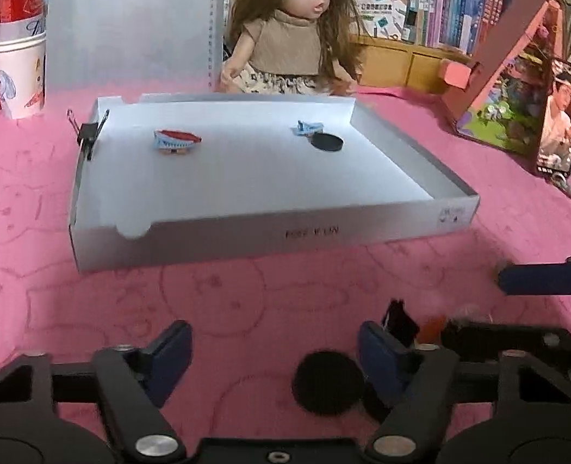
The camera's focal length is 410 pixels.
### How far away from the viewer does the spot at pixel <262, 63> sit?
Approximately 19.7 inches.

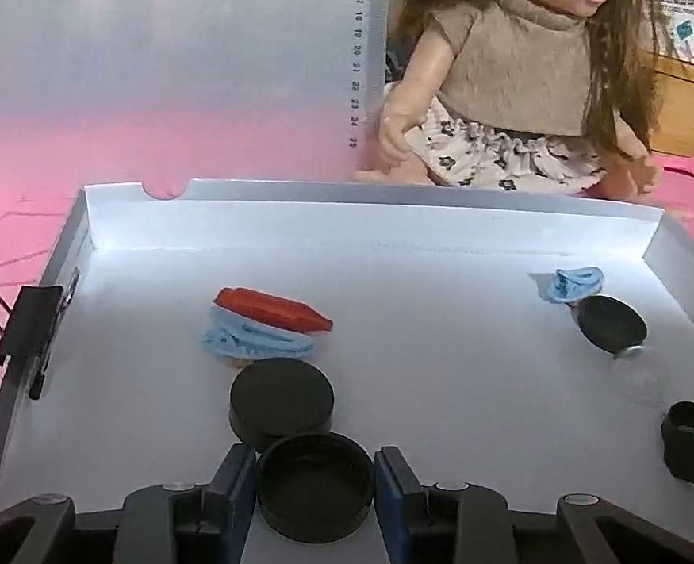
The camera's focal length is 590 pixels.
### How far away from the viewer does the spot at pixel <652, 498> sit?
Approximately 7.1 inches.

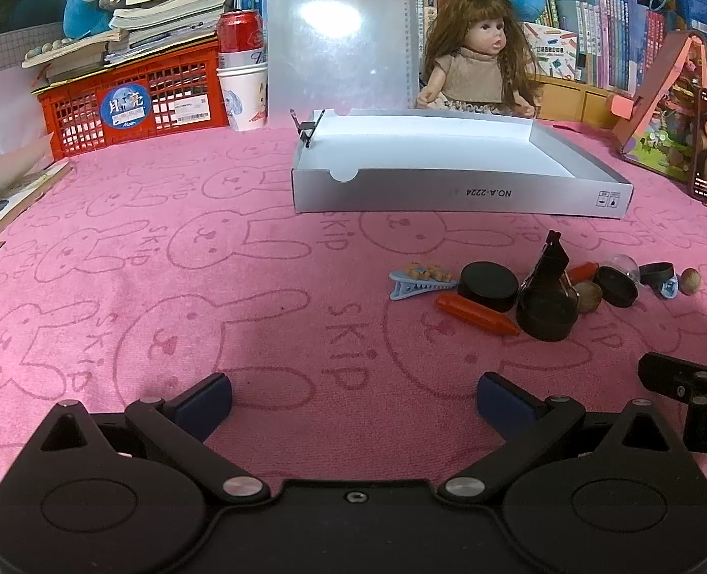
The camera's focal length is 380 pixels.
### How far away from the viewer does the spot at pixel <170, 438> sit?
Approximately 2.9 inches.

